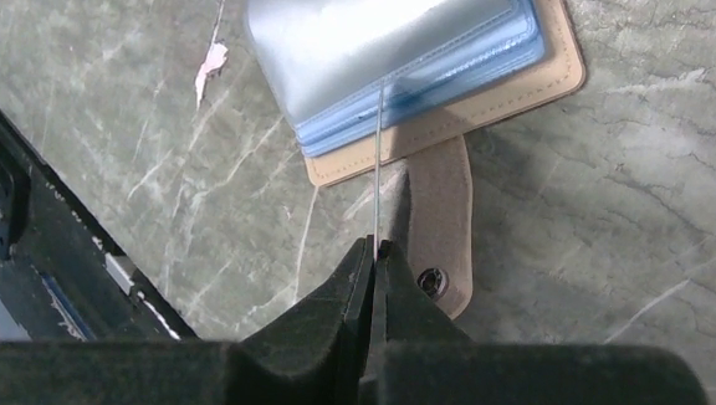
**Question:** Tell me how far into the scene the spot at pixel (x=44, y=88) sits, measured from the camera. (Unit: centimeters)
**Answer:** 34.8 cm

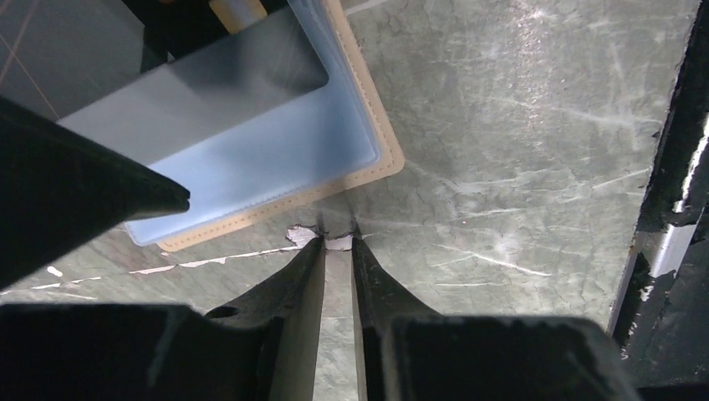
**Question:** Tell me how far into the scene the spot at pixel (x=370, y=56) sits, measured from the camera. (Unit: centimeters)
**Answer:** 10.5 cm

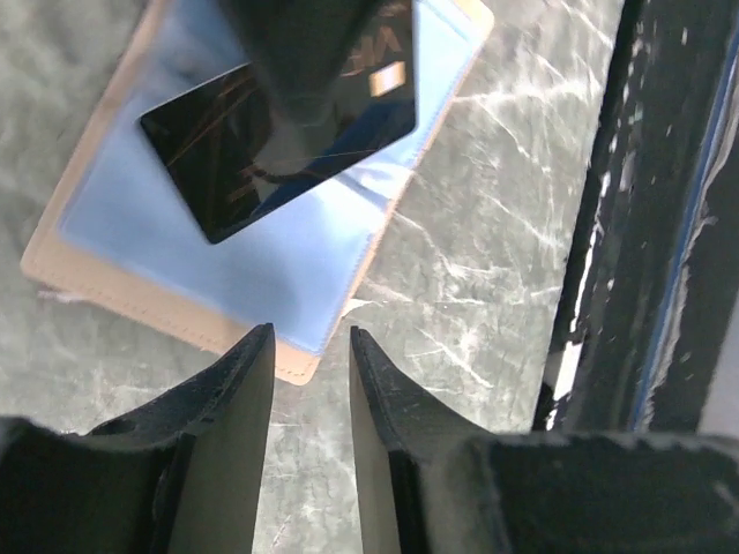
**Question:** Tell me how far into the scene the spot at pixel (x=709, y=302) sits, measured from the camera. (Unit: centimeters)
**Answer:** 28.9 cm

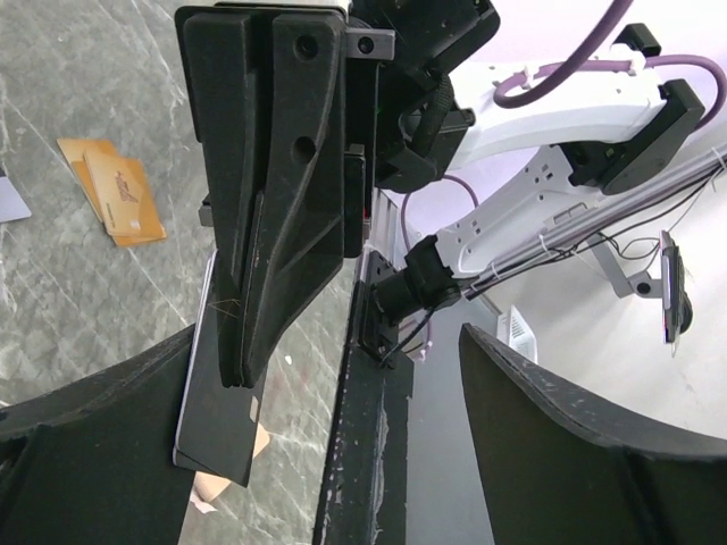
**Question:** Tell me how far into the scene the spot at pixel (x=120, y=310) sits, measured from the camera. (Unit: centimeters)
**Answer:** 39.5 cm

